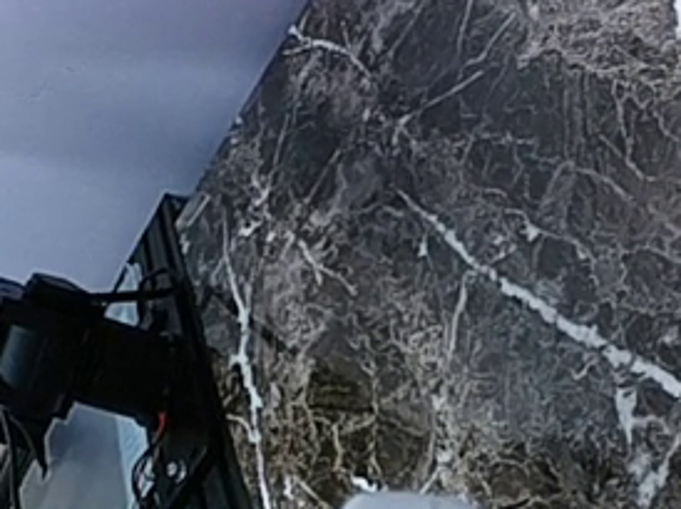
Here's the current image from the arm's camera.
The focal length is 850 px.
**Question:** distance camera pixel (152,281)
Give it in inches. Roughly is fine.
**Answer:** Close to 27 inches.

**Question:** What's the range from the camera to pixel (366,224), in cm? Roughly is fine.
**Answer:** Estimated at 46 centimeters.

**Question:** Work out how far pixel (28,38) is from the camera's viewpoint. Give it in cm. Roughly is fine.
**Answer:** Estimated at 63 centimeters.

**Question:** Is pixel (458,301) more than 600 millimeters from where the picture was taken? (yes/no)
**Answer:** No.

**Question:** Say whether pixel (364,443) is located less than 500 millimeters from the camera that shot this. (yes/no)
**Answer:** Yes.

